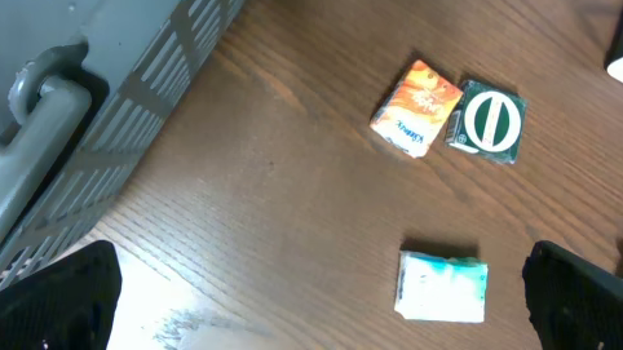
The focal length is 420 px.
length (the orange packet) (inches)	3.0
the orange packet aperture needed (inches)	2.1
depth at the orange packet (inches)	14.5
